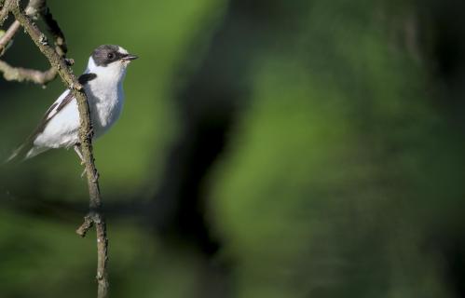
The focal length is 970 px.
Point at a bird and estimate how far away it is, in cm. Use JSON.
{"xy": [67, 110], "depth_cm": 77.4}
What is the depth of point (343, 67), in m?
0.479
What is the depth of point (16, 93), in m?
0.581
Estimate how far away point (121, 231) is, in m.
0.555
